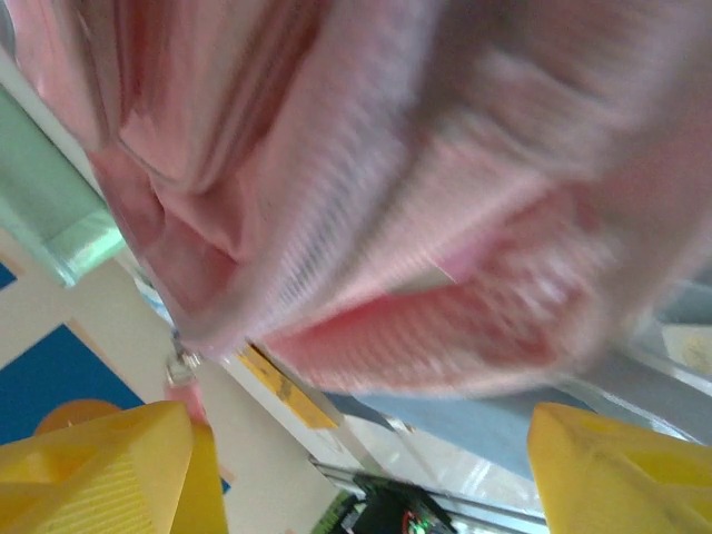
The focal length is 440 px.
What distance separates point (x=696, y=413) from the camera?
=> 13 centimeters
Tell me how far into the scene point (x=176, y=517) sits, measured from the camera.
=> 12 centimeters
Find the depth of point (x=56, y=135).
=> 48 centimeters
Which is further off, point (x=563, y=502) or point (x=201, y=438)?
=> point (x=201, y=438)
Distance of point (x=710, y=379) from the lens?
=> 13 centimeters
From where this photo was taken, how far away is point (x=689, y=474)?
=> 7 centimeters
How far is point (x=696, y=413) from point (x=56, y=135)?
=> 59 centimeters
